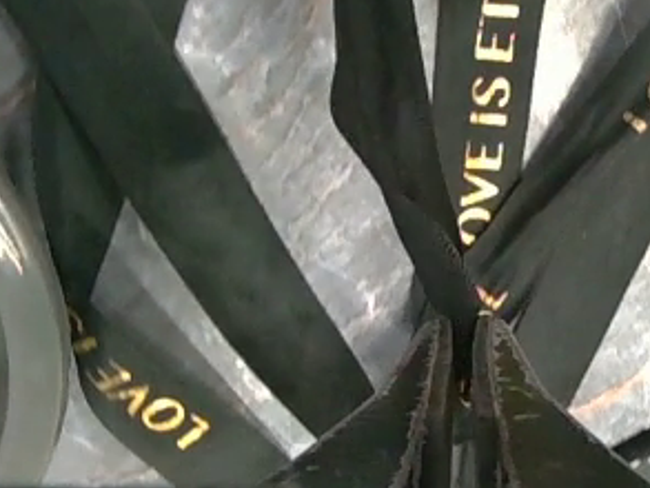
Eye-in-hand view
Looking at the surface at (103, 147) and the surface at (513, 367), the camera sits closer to the surface at (513, 367).
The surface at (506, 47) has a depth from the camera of 20.4 centimeters.
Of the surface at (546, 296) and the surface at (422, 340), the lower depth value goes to the surface at (422, 340).
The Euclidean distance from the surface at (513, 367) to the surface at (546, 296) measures 10.9 centimeters.
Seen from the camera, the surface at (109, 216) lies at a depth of 20.8 centimeters.
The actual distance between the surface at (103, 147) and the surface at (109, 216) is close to 1.6 centimeters.
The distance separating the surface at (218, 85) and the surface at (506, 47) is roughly 6.8 centimeters.
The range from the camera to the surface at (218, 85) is 20.5 centimeters.
